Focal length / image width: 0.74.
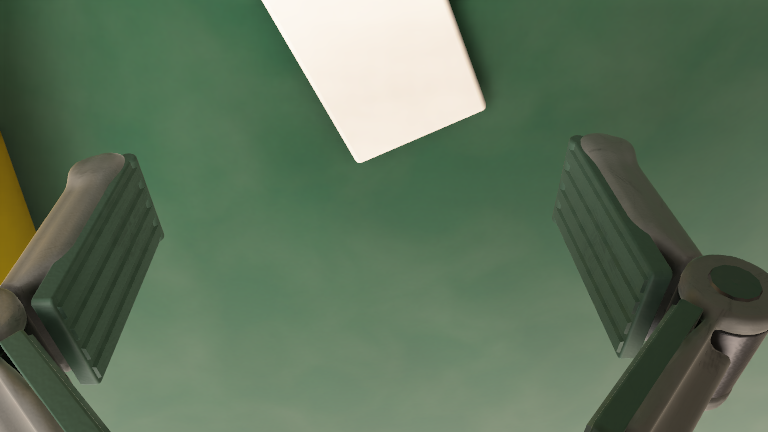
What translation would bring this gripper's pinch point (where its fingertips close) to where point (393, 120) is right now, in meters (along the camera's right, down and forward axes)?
(0.010, -0.025, 0.059)

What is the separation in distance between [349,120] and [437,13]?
0.04 metres

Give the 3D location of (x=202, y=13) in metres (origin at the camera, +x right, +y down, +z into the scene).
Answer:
(-0.055, -0.061, 0.173)

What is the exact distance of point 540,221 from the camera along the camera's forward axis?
0.24 meters

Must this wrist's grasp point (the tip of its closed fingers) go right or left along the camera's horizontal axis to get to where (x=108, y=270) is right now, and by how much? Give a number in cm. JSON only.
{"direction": "left", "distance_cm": 4.7}

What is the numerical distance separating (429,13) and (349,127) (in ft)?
0.15

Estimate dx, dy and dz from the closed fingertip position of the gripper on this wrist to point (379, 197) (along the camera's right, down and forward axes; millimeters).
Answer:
(5, 0, 90)

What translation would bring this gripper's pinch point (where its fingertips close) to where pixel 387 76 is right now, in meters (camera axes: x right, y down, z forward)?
(0.008, -0.038, 0.048)

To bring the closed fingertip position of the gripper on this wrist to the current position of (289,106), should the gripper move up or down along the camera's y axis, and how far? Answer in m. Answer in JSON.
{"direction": "up", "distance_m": 0.030}

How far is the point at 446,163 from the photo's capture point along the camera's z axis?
0.22 metres

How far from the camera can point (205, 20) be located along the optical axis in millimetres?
175

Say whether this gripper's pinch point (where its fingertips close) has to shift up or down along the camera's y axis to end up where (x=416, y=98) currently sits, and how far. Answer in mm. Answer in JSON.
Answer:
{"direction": "up", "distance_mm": 32}

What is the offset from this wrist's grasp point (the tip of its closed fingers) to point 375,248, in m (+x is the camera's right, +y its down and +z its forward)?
(0.003, 0.021, 0.107)

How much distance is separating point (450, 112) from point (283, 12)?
0.209 ft

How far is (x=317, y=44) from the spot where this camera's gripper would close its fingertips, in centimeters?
6.1

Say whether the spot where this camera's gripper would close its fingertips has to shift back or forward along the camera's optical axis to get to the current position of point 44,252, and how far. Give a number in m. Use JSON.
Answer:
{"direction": "back", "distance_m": 0.035}

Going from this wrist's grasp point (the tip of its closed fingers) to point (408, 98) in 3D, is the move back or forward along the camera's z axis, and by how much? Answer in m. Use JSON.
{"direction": "forward", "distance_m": 0.054}

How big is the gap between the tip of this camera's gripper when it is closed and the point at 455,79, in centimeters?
7.0

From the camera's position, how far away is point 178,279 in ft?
0.80

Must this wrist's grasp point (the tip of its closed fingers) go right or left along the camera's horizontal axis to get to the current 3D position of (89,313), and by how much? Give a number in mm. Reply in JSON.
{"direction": "left", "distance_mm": 47}
